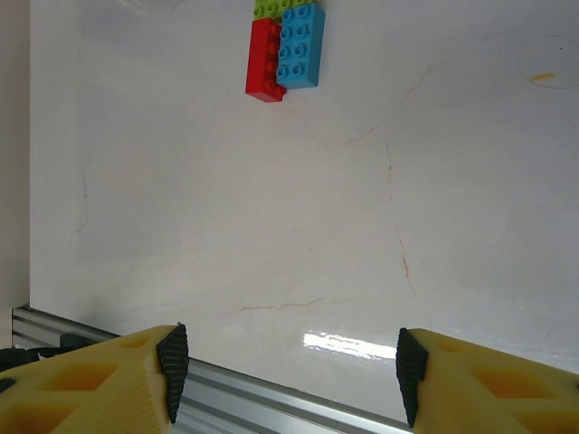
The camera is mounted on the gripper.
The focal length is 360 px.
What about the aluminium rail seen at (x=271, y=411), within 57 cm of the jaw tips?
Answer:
Yep.
